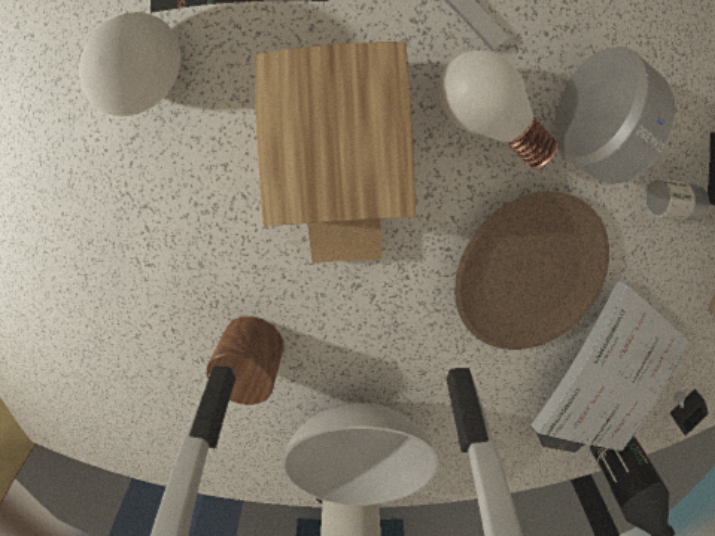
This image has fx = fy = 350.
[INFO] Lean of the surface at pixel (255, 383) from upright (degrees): 90 degrees
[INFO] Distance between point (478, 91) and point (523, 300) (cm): 18 centimeters
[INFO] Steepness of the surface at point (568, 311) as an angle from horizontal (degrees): 20 degrees
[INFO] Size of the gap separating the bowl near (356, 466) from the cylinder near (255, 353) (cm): 4 centimeters
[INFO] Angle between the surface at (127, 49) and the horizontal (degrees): 34 degrees
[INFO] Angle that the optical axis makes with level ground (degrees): 64 degrees
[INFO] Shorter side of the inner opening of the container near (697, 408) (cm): 4 centimeters
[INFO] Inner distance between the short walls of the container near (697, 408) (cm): 7 centimeters
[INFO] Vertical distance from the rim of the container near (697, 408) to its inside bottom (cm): 2 centimeters
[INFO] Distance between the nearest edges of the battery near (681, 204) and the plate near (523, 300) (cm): 5 centimeters
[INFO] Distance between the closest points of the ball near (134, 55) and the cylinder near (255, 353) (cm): 17 centimeters
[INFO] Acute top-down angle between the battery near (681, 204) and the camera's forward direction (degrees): 88 degrees
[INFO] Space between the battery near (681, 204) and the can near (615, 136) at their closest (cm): 8 centimeters
